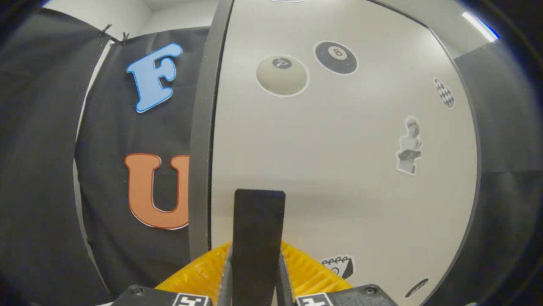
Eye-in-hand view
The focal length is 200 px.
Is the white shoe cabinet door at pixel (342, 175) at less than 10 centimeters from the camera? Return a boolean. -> false
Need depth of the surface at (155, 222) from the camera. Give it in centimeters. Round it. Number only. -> 63
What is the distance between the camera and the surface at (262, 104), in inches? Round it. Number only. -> 6
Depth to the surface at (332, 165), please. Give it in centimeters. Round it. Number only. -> 16
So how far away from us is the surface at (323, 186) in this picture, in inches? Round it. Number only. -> 6
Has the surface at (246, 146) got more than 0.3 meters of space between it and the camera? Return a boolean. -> false
